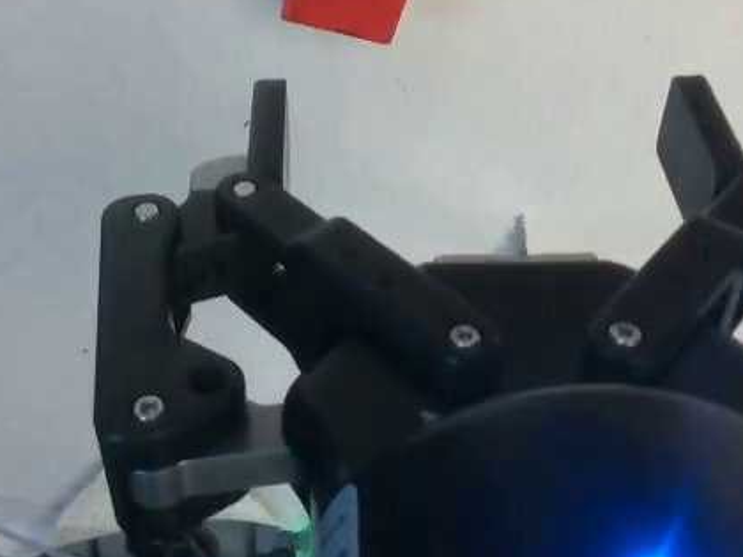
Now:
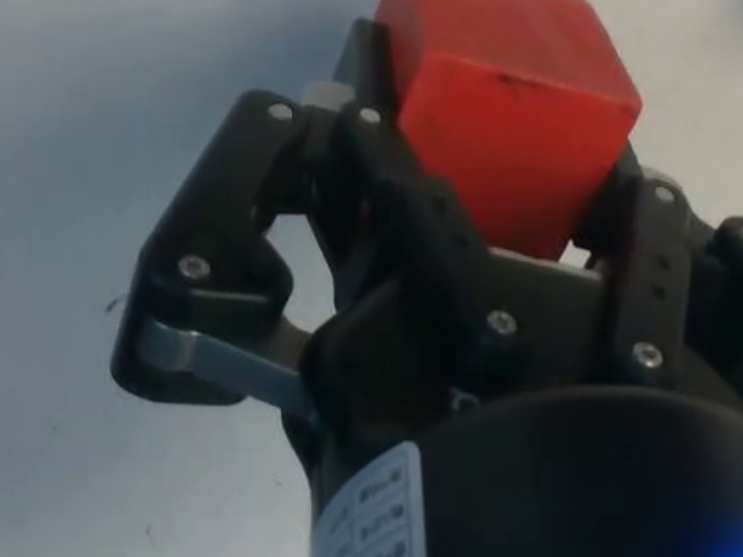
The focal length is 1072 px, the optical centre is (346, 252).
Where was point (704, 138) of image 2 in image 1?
[656, 0]
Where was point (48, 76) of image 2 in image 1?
out of view
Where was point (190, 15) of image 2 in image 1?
out of view
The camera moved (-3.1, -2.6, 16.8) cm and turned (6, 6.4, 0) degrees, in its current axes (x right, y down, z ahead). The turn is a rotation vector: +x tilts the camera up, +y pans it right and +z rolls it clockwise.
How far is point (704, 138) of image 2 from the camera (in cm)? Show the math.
In image 1: (656, 0)
Lens distortion: small
With the camera's turn undone = (656, 0) rotated by (-6, -6.4, 0) degrees = (525, 121)
Parallax in x = 525 − 704 = -179 px
Pixels from centre = 525 − 346 = 179 px
Depth = (focal length × move right − pixels from centre × move ahead) ÷ parallax = (1072 × (-3.1) − 179 × 16.8) ÷ (-179) = (-3323.2 − 3007.2) ÷ (-179) = -6330.4 ÷ (-179) = 35.4 cm
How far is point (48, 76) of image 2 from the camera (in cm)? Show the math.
In image 1: out of view, so can't triangulate
Depth by eye ≈ 32.3 cm
